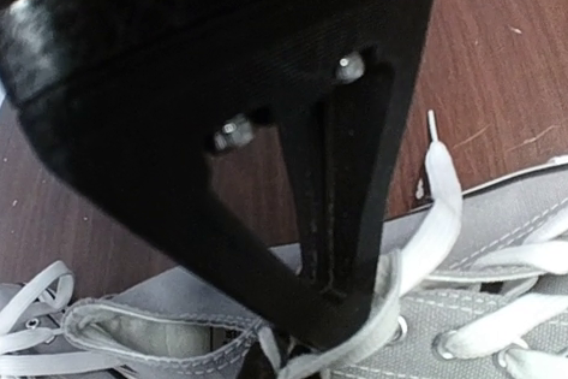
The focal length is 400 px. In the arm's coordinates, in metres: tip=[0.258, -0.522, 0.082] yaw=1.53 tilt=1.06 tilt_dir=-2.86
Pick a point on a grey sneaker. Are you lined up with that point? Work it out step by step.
Grey sneaker: at (510, 312)
Where the gripper would land if lowered vertically: (360, 362)
Error right in the picture ~ 0.058 m
Error up in the picture ~ 0.005 m
Picture right, in the arm's axes = (cos(yaw), sin(yaw)) = (cos(1.53), sin(1.53)) = (0.041, 0.999)
Picture up, in the arm's axes = (-sin(yaw), cos(yaw)) = (-0.999, 0.041)
Move = error right * picture right + error up * picture up = 0.058 * (0.041, 0.999) + 0.005 * (-0.999, 0.041) = (-0.003, 0.058) m
New position = tip + move = (0.258, -0.522) + (-0.003, 0.058) = (0.255, -0.464) m
Length of the move = sqrt((-0.003)**2 + 0.058**2) = 0.058 m
Lined up (within 0.02 m)? 0.058 >= 0.02, so no
